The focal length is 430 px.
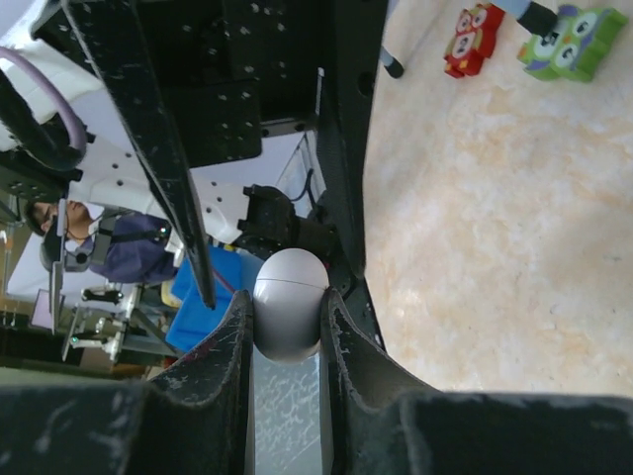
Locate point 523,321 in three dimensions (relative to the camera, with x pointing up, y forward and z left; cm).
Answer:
(-6.3, 32.4, -15.6)

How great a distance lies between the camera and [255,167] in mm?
881

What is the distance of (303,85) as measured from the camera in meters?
0.192

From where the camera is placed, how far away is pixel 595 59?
0.320 meters

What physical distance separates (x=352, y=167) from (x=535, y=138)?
0.832 feet

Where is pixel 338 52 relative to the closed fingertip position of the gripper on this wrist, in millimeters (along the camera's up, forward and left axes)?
(89, 9, -16)

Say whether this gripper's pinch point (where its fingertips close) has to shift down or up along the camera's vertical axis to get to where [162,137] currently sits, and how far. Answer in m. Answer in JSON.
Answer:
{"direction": "up", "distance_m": 0.059}

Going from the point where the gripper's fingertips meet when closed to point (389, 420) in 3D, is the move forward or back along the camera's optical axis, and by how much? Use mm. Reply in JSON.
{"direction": "back", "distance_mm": 108}

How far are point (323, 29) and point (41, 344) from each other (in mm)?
4999

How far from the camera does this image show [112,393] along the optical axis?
3.2cm

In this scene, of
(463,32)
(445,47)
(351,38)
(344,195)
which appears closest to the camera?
(351,38)

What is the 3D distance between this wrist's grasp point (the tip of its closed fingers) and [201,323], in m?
0.836

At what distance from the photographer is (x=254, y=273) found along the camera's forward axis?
89.4cm

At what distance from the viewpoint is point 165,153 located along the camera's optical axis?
0.160 meters

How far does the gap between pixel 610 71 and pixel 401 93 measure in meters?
0.282

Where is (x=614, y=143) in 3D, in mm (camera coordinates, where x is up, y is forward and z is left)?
(64, 298, -205)

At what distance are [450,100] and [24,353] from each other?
195.31 inches

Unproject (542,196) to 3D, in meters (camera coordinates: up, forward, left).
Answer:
(0.032, 0.338, -0.177)

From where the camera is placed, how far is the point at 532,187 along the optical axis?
0.348 meters

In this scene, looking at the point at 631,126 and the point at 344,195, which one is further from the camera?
the point at 631,126

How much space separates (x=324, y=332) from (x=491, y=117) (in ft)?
1.215

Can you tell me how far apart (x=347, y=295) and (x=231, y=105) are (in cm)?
39.2

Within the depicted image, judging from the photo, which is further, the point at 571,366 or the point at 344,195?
the point at 571,366

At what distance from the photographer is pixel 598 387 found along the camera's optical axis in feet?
0.874

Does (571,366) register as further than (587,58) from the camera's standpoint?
No

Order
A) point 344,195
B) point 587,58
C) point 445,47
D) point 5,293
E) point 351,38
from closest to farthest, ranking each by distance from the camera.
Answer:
point 351,38 < point 344,195 < point 587,58 < point 445,47 < point 5,293

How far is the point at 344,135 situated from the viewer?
170 mm
